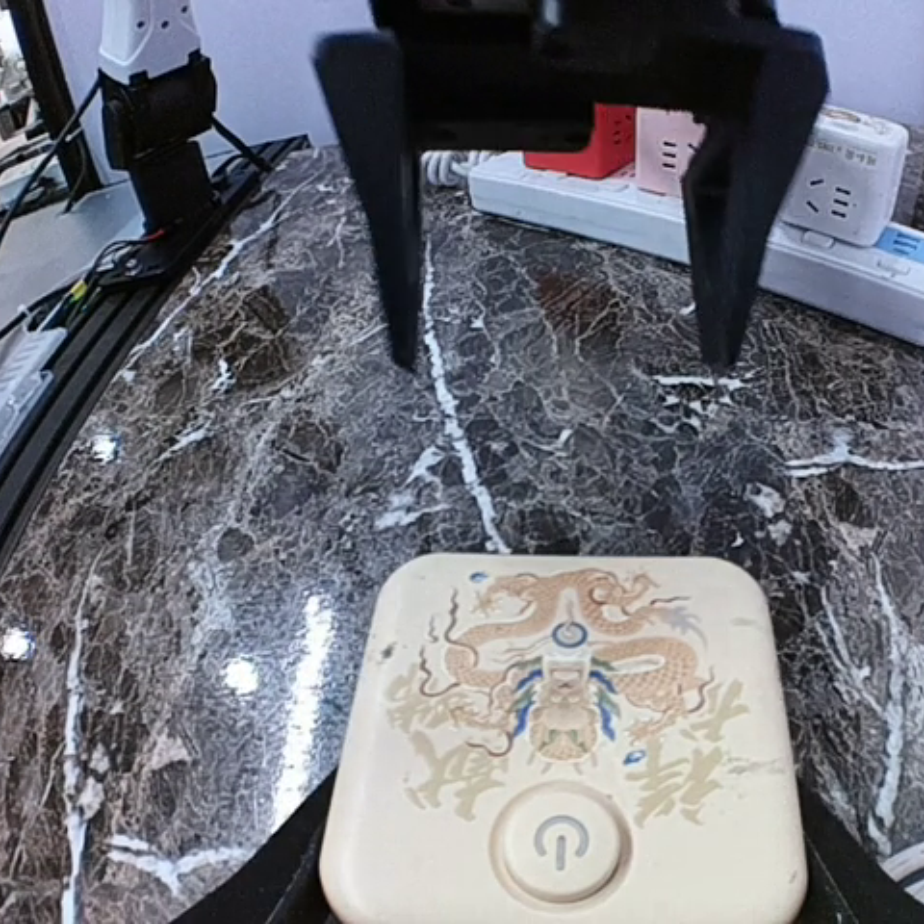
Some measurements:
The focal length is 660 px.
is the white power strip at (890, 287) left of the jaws No.
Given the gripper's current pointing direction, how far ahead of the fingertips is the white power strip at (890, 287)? 23cm or so.
